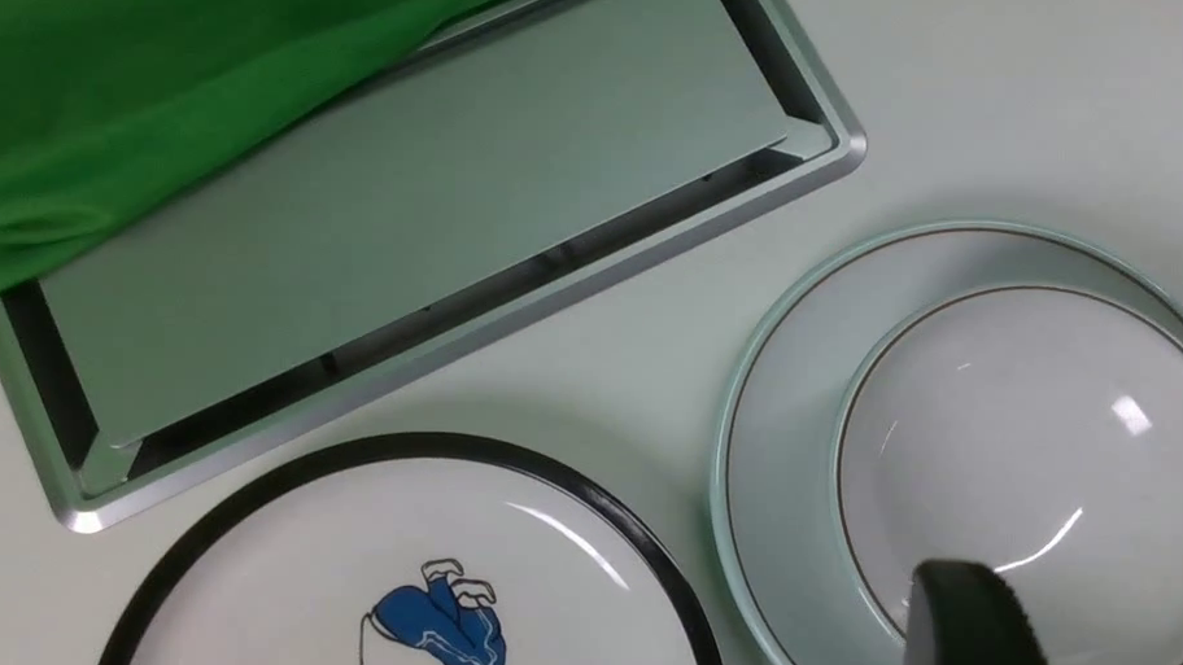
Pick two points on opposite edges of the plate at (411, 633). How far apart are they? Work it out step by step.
Actual span ≈ 16.9 cm
Edge pixels: (121, 618), (705, 618)
Span in the image = 705 − 121 = 584 px
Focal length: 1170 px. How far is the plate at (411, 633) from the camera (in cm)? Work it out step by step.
Depth = focal length × actual span ÷ span in the image = 1170 × 16.9 ÷ 584 = 33.9 cm
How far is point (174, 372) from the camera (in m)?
0.38
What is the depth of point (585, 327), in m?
0.40
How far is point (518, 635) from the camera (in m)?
0.36
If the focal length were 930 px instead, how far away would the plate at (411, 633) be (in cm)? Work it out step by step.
Depth = focal length × actual span ÷ span in the image = 930 × 16.9 ÷ 584 = 26.9 cm
